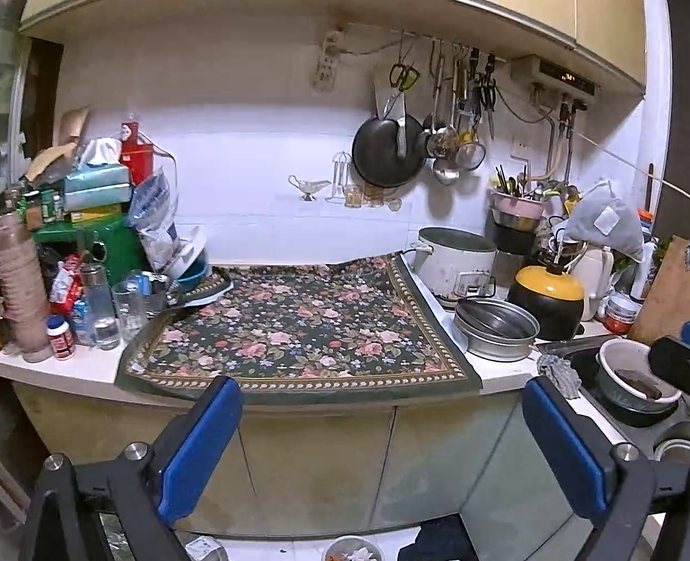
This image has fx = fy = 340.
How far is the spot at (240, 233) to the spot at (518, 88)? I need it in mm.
1025mm
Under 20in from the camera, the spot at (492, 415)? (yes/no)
no
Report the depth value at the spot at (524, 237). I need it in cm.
96.3cm
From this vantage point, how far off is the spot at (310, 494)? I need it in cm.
74.9cm
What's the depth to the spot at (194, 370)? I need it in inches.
23.6in
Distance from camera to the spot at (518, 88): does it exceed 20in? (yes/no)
yes
